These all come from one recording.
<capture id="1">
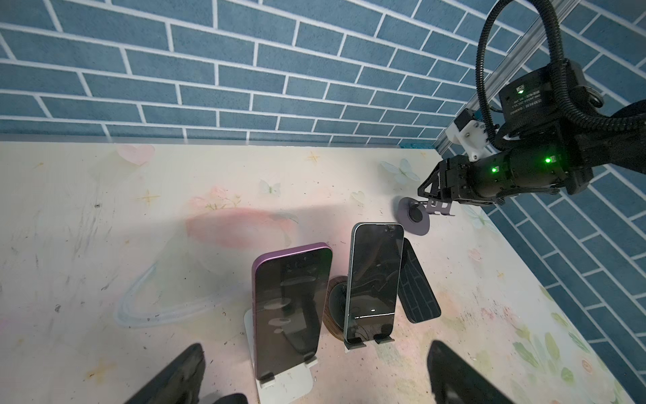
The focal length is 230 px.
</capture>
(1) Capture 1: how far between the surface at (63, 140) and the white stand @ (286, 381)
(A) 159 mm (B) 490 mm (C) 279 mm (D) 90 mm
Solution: (B) 490 mm
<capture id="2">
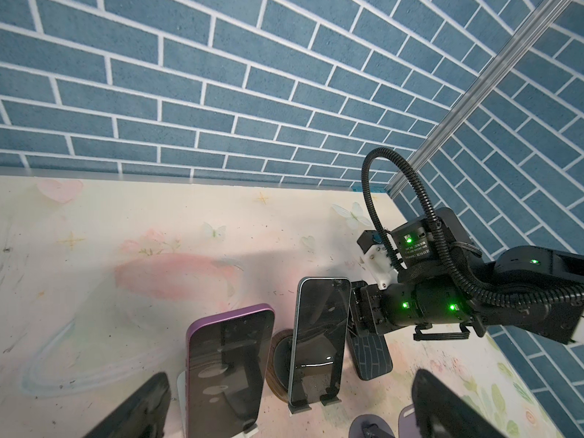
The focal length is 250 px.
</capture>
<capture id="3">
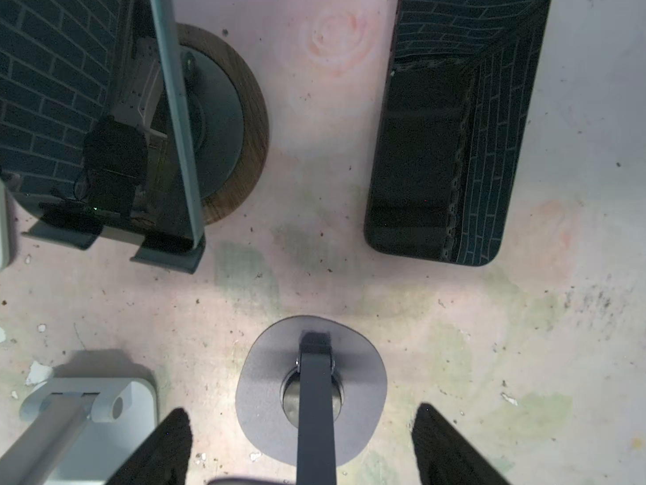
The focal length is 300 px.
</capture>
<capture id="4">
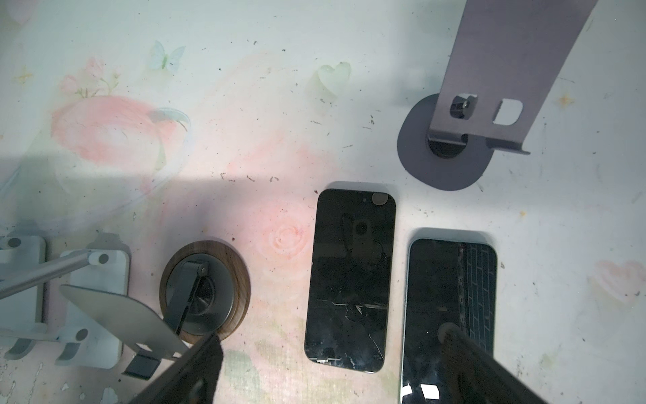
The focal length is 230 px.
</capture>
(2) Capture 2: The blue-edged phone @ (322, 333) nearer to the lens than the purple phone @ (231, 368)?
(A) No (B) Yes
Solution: (A) No
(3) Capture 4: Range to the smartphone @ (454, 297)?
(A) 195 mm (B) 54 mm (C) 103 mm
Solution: (A) 195 mm
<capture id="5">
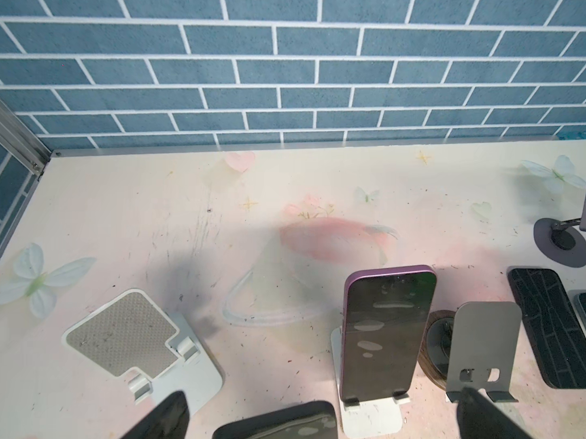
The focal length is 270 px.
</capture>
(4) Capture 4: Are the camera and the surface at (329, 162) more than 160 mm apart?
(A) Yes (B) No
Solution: (A) Yes
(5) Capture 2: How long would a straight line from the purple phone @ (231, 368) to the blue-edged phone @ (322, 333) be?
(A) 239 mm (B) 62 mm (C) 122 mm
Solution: (C) 122 mm
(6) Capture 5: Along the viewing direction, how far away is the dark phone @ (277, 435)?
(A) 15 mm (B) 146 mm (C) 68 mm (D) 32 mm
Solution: (B) 146 mm
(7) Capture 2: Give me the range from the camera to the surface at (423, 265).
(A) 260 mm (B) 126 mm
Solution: (A) 260 mm
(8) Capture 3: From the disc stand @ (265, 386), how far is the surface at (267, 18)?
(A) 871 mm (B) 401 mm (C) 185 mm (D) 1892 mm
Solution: (C) 185 mm
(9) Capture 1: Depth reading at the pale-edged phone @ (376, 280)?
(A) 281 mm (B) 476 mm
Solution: (A) 281 mm
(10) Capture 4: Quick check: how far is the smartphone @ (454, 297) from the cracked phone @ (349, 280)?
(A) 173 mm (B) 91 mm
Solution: (B) 91 mm
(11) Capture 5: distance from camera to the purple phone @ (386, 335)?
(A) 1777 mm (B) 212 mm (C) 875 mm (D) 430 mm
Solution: (B) 212 mm
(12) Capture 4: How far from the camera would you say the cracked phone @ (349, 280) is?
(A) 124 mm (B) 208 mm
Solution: (B) 208 mm
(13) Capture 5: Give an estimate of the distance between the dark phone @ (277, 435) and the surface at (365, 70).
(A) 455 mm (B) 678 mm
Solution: (A) 455 mm
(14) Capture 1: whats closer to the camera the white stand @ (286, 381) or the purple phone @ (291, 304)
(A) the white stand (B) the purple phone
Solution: (B) the purple phone
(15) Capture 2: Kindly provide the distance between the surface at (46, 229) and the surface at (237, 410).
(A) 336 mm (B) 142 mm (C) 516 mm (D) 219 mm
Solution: (A) 336 mm
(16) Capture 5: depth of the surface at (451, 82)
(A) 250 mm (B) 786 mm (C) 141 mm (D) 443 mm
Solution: (D) 443 mm
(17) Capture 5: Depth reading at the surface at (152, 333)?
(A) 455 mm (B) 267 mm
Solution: (B) 267 mm
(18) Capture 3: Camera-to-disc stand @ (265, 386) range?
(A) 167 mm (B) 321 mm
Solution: (A) 167 mm
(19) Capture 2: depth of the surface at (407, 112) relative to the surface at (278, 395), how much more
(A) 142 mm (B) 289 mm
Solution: (B) 289 mm
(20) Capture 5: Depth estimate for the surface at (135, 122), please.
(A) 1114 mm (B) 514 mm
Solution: (B) 514 mm
